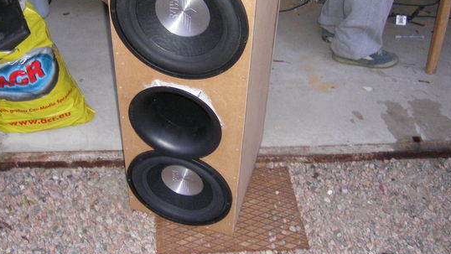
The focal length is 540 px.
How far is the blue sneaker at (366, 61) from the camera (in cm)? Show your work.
Edge pixels: (336, 61), (397, 56)
Real span across the line of sight ≈ 28.9 cm
Apparent span = sqrt((397 - 336)^2 + (61 - 56)^2) = 61 px
Distance from the camera = focal length * real span / apparent span = 540 * 28.9 / 61 = 255.8 cm
